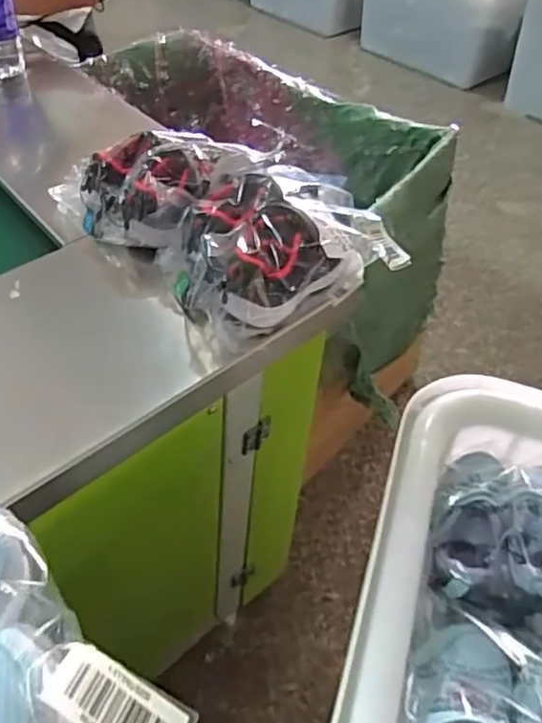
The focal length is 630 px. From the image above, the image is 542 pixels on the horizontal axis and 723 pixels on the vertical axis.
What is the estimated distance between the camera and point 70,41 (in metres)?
1.225

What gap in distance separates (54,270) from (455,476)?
0.445 meters

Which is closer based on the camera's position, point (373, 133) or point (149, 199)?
point (149, 199)

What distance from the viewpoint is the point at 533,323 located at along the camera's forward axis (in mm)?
1621

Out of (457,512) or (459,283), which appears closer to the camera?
(457,512)

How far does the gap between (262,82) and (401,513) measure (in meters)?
0.956

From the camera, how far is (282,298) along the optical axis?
1.914 feet

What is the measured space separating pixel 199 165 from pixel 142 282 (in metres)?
0.149

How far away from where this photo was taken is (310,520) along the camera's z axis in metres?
1.293

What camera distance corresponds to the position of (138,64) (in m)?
1.268

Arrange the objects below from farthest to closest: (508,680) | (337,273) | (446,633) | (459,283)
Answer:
(459,283) > (337,273) > (446,633) > (508,680)

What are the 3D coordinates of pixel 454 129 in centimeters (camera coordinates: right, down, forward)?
(30.5, -40.1, 104.2)

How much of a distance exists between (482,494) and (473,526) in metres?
0.028

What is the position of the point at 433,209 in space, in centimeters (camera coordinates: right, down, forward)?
(27.2, -27.2, 108.0)

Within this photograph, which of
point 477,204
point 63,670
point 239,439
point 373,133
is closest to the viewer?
point 63,670

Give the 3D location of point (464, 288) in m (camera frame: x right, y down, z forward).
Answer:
(0.502, -0.219, 1.728)

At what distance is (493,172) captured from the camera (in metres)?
2.157

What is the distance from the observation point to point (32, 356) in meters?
0.580

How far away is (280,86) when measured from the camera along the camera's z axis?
1.192 metres

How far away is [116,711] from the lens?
10.07 inches

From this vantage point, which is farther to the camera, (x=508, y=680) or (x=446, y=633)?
(x=446, y=633)

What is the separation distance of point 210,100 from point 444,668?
1151 millimetres

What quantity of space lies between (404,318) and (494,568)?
649mm
